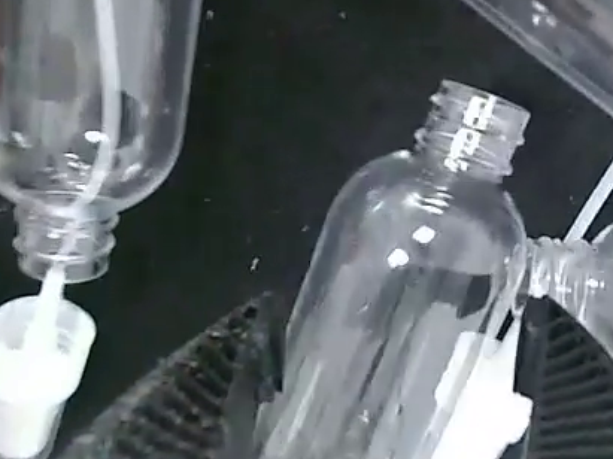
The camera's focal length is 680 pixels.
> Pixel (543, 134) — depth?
15.2 centimeters or so.
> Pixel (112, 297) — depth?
17.7 centimeters or so.
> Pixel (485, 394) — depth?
15.6 centimeters or so.
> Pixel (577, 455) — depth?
9.0 centimeters or so.
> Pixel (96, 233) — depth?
14.4 centimeters or so.
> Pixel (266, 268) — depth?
17.0 centimeters or so.
